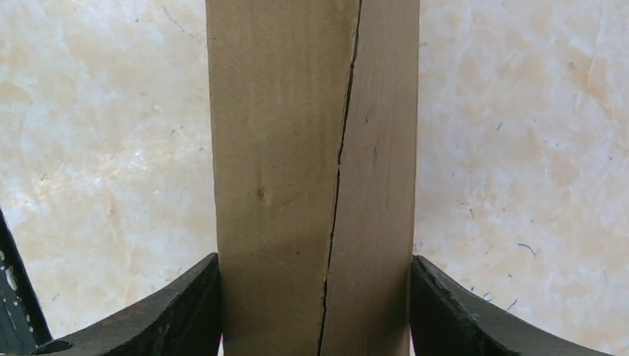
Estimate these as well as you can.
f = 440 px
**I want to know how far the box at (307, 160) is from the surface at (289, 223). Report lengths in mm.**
18 mm

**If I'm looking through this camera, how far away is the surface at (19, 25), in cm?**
28.7 cm

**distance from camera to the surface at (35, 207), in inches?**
11.4 in

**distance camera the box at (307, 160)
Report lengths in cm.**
11.9 cm

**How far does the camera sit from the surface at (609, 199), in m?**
0.363 m

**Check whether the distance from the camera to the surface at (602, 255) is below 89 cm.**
yes

